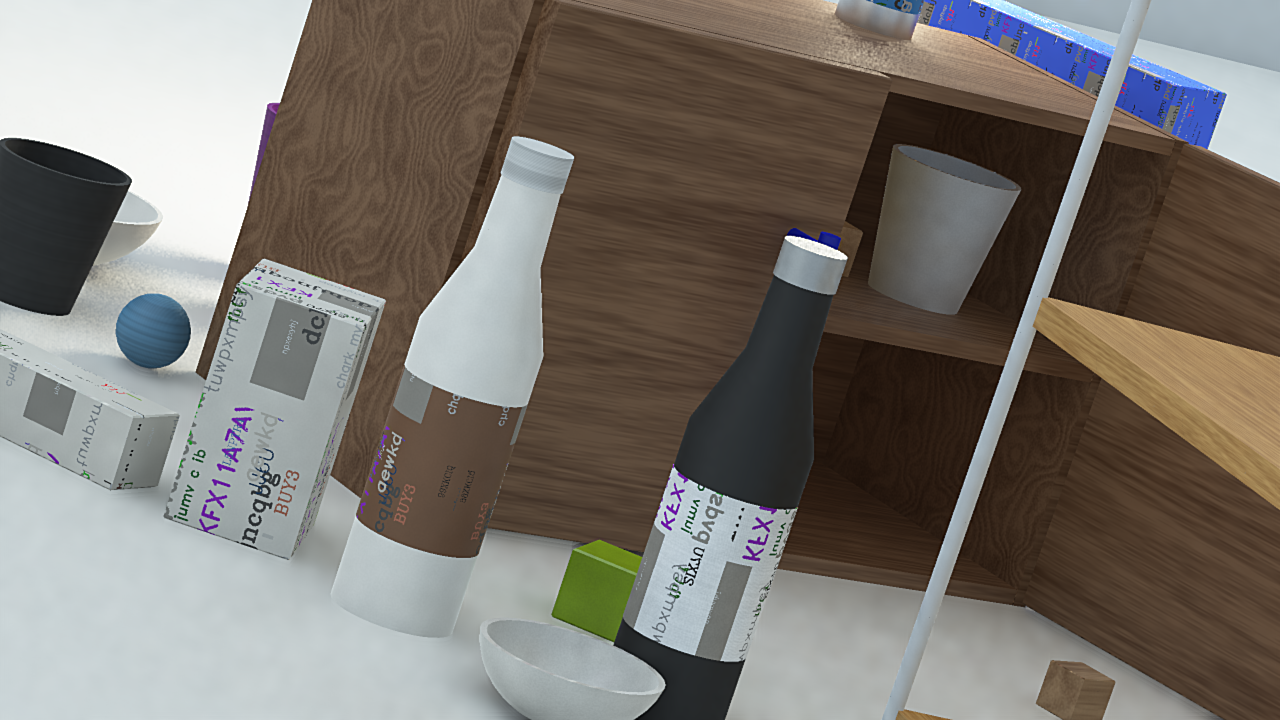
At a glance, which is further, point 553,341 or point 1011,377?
point 553,341

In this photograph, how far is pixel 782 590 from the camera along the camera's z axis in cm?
260.1

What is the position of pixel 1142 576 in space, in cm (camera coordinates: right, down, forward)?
(27.2, 11.7, 268.0)

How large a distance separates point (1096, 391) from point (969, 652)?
19.6cm

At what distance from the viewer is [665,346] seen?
2.536 m

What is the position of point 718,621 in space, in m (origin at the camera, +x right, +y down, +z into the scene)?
(0.036, 0.119, 2.248)

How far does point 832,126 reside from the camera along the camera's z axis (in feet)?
8.346

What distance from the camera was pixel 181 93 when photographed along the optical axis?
344.8 cm

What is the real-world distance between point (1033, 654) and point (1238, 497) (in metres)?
0.138

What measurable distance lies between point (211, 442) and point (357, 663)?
0.175 m

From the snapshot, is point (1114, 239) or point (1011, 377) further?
point (1114, 239)

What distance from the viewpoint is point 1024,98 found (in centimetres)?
265.1

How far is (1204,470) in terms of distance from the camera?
8.714 ft

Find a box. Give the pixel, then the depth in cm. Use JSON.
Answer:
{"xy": [274, 408], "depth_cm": 232.8}

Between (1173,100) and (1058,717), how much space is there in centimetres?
46.6

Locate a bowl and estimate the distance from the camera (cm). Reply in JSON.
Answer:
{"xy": [565, 672], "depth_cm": 225.8}

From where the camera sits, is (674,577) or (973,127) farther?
(973,127)

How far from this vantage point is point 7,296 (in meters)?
2.662

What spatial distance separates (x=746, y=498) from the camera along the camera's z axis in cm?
223.5
